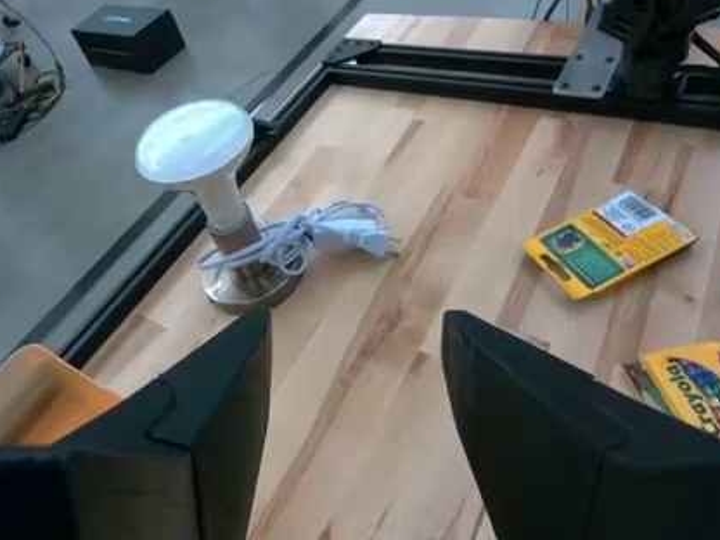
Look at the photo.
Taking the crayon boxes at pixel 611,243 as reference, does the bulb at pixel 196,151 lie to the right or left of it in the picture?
Left.

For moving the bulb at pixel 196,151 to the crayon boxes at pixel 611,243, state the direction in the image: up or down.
Down.

